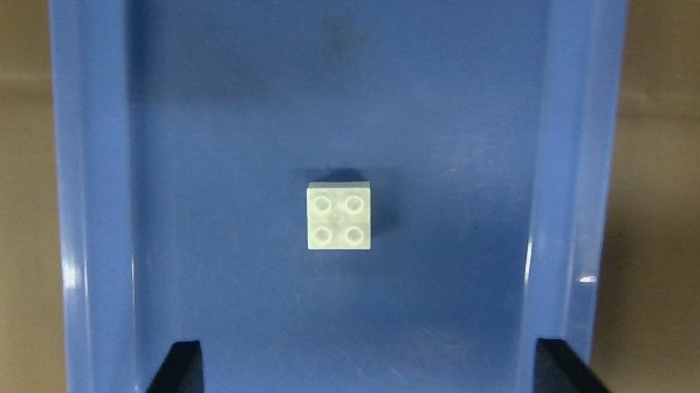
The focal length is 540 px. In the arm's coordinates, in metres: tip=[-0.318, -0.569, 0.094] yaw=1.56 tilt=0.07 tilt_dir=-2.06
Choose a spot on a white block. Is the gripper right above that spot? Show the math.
White block: at (337, 205)
Going straight down, the gripper lands at: (368, 250)
Error right in the image ≈ -0.015 m
Error up in the image ≈ 0.023 m
Image right, in the arm's axes = (cos(yaw), sin(yaw)) = (cos(1.56), sin(1.56)) = (0.011, 1.000)
Image up, in the arm's axes = (-sin(yaw), cos(yaw)) = (-1.000, 0.011)
Move = error right × image right + error up × image up = -0.015 × (0.011, 1.000) + 0.023 × (-1.000, 0.011) = (-0.023, -0.015) m
New position = tip + move = (-0.318, -0.569) + (-0.023, -0.015) = (-0.341, -0.584) m
Distance to move = √((-0.023)² + (-0.015)²) = 0.027 m
Lined up (within 0.02 m)? 0.027 ≥ 0.02, so no
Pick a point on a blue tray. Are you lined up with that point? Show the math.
Blue tray: at (269, 32)
Going straight down, the gripper lands at: (368, 250)
Error right in the image ≈ -0.049 m
Error up in the image ≈ 0.109 m
Image right, in the arm's axes = (cos(yaw), sin(yaw)) = (cos(1.56), sin(1.56)) = (0.011, 1.000)
Image up, in the arm's axes = (-sin(yaw), cos(yaw)) = (-1.000, 0.011)
Move = error right × image right + error up × image up = -0.049 × (0.011, 1.000) + 0.109 × (-1.000, 0.011) = (-0.110, -0.048) m
New position = tip + move = (-0.318, -0.569) + (-0.110, -0.048) = (-0.428, -0.617) m
Distance to move = √((-0.110)² + (-0.048)²) = 0.120 m
Lined up (within 0.02 m)? 0.120 ≥ 0.02, so no
